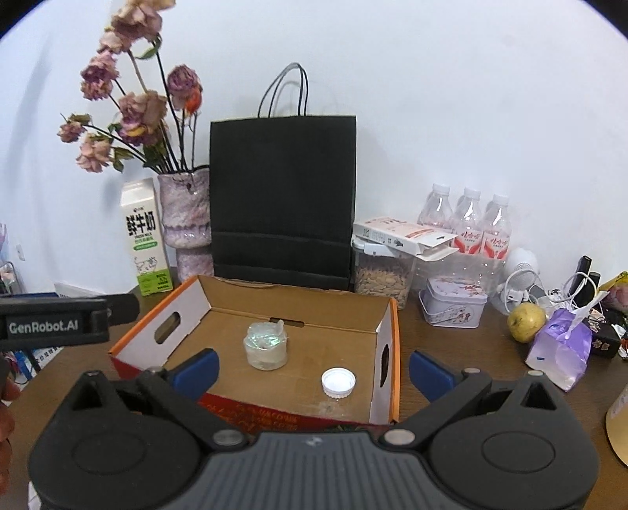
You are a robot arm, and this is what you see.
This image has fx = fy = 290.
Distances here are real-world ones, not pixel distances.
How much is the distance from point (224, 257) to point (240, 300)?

Approximately 4.0 inches

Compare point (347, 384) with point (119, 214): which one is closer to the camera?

Point (347, 384)

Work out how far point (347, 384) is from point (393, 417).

Approximately 4.4 inches

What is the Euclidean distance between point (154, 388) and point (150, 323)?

Approximately 13.4 inches

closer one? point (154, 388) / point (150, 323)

Point (154, 388)

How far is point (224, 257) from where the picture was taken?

Approximately 20.8 inches

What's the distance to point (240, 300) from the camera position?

Approximately 18.9 inches

